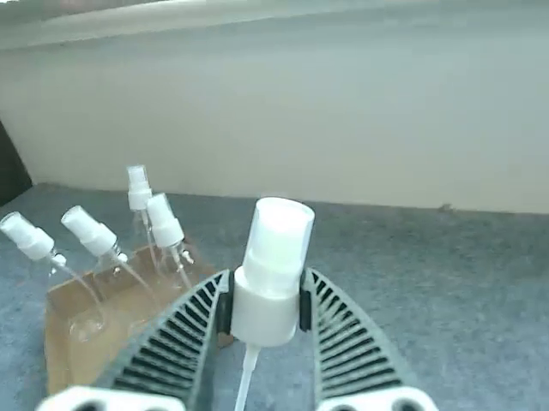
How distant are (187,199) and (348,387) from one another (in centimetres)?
56.1

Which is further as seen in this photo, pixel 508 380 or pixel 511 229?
pixel 511 229

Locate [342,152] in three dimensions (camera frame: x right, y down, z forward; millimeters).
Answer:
(75, -69, 495)

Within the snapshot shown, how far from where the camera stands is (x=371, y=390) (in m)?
0.080

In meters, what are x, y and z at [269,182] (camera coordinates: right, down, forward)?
(-0.021, -0.034, 0.561)

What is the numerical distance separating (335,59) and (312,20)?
4.7 centimetres

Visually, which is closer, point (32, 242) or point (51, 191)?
point (32, 242)

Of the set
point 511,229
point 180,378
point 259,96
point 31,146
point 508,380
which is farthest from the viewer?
point 31,146

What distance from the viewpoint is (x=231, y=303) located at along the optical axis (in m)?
0.126

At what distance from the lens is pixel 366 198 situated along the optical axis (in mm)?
520

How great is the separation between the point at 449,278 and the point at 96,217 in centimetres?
51.6

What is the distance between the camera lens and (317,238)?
18.91 inches

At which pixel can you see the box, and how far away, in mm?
(60, 364), 341 mm

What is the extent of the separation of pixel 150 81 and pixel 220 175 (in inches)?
6.31

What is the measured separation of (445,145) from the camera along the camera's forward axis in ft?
1.462

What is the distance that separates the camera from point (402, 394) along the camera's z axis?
0.075 metres

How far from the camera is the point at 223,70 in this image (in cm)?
48.5

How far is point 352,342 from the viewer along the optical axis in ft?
0.310
